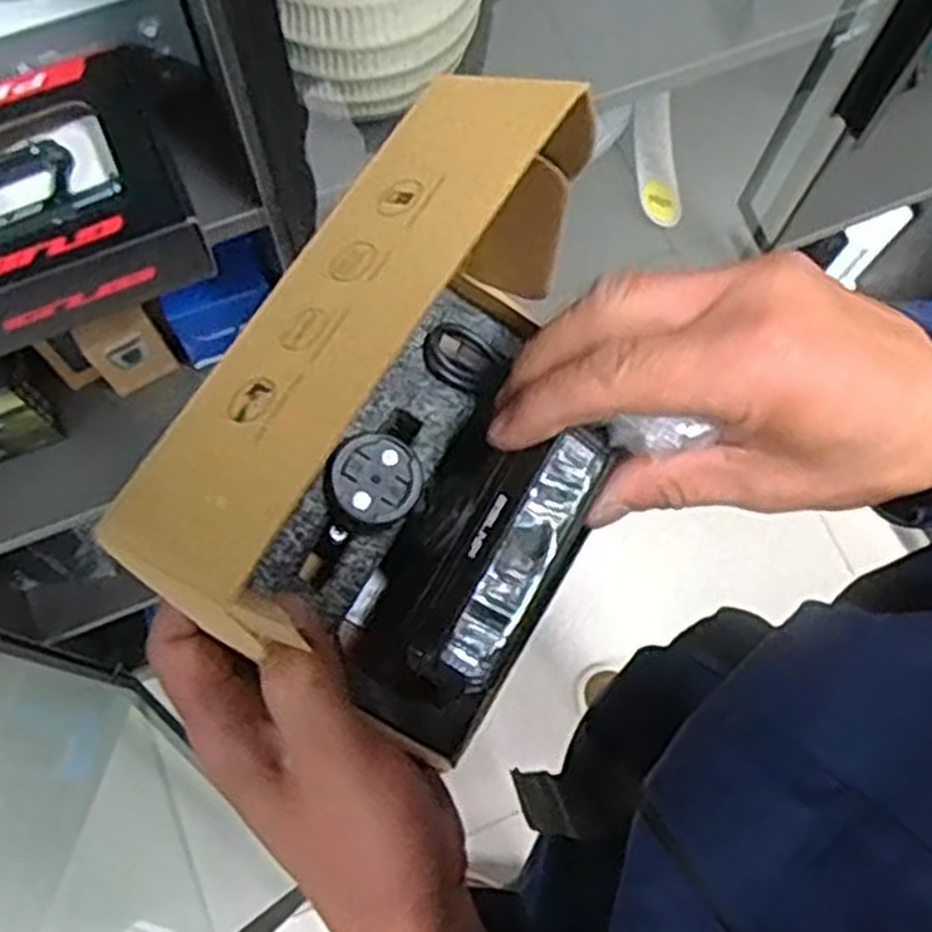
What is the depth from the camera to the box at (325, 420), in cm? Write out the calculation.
Edge pixels: (588, 87), (189, 618)
Physical size across the line of sight ~ 20.4 cm
Size in the image = sqrt((588 - 189)**2 + (618 - 87)**2) = 664 px
Focal length ~ 950 px
Depth = focal length * physical size / size in the image = 950 * 20.4 / 664 = 29.2 cm
